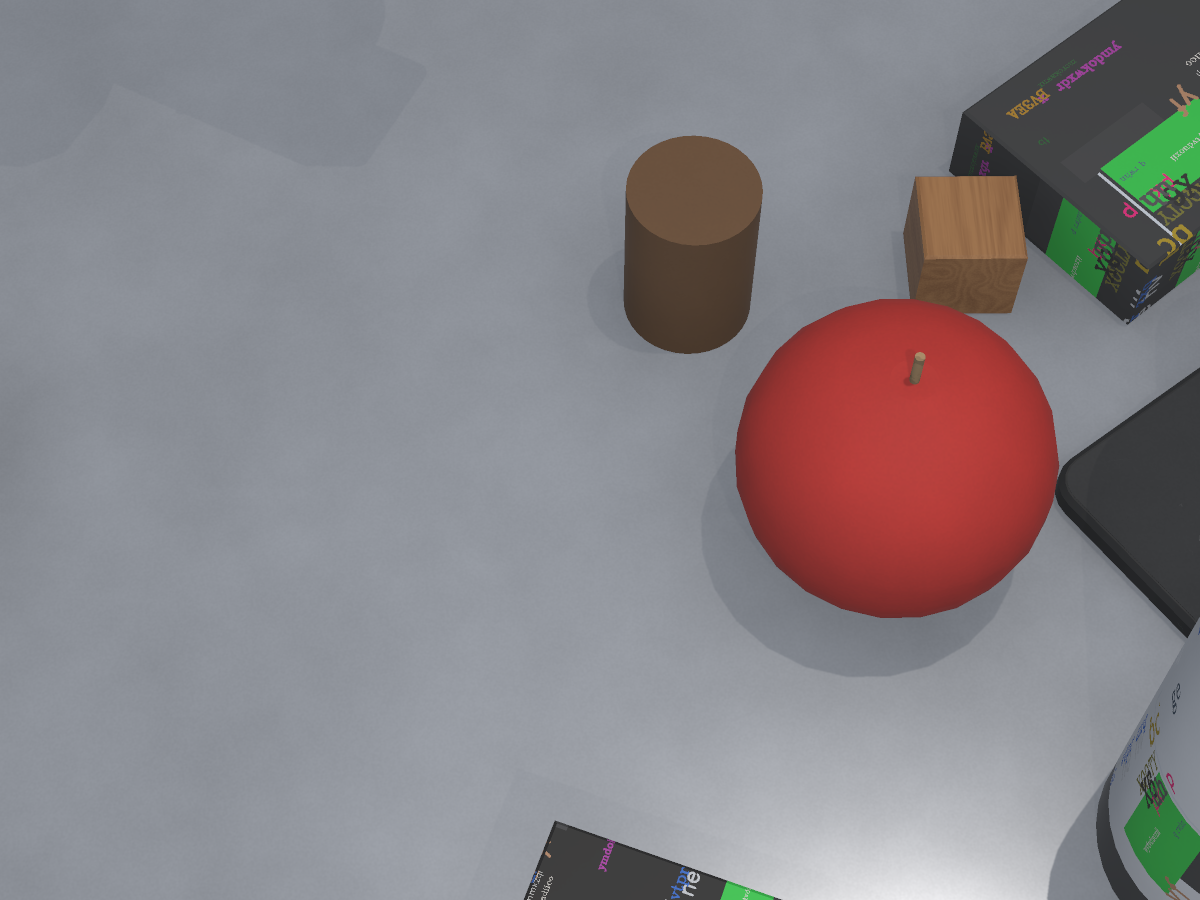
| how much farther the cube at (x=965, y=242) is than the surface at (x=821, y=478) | 7.7 centimetres |
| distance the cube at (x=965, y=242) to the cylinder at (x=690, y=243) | 8.2 centimetres |
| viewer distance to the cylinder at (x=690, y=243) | 54.3 centimetres |
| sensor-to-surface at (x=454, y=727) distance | 53.1 centimetres |
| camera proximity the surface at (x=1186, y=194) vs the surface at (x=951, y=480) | the surface at (x=951, y=480) |
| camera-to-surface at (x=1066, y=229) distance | 58.8 centimetres |
